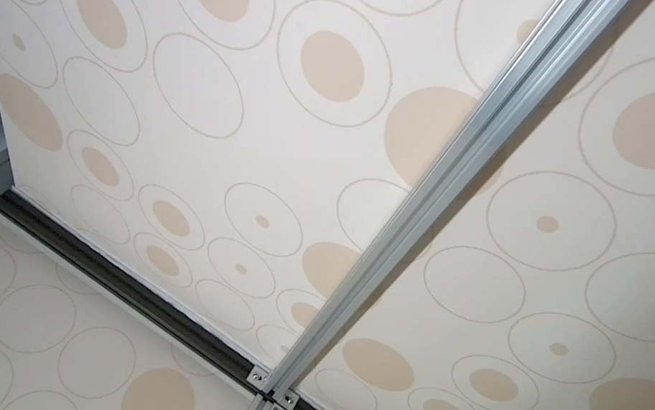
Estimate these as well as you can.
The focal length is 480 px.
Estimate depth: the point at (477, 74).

Around 35.1 centimeters.

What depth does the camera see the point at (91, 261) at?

Looks like 81.4 centimeters.

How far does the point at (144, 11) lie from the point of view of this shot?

Looks like 46.2 centimeters.

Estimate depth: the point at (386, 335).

Looks like 60.5 centimeters.

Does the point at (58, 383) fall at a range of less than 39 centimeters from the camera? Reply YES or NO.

NO.

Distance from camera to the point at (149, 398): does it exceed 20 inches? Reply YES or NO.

YES.

